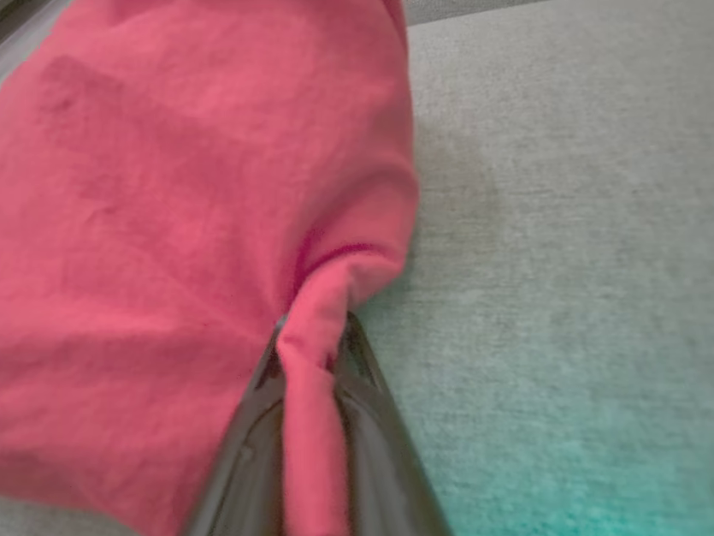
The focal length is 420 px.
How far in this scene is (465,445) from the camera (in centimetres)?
8.3

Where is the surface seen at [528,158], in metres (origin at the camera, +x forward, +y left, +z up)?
(0.129, -0.049, 0.031)

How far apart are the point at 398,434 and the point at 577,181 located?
0.090 metres

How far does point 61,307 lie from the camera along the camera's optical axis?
0.083 m

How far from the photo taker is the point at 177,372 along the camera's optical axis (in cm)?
8.1

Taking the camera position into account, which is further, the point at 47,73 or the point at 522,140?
the point at 522,140

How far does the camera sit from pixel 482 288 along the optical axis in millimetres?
103

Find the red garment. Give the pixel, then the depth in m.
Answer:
(175, 207), 0.095 m

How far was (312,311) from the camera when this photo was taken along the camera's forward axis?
0.083 metres

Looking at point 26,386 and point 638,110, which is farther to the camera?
point 638,110

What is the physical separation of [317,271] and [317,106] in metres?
0.035

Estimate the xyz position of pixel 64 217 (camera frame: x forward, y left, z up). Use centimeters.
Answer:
(9.2, 6.8, 1.2)

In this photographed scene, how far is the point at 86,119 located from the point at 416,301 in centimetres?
9.3

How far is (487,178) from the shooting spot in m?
0.127

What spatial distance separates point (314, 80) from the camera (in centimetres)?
9.2

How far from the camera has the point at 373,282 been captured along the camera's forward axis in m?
0.095

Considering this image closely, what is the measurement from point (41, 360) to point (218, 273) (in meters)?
0.039
